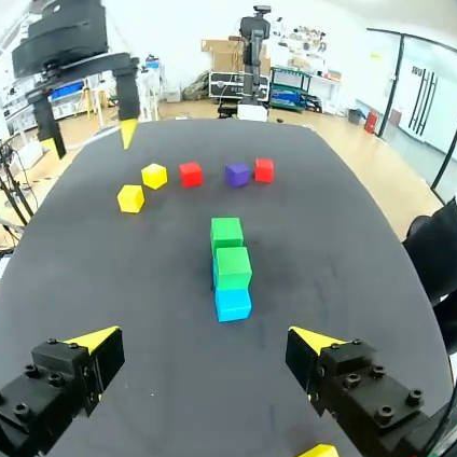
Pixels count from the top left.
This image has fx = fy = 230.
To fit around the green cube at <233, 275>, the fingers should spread 0.030 m.
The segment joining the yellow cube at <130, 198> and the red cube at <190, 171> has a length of 0.108 m.
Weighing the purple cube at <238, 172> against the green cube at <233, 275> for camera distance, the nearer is the green cube.
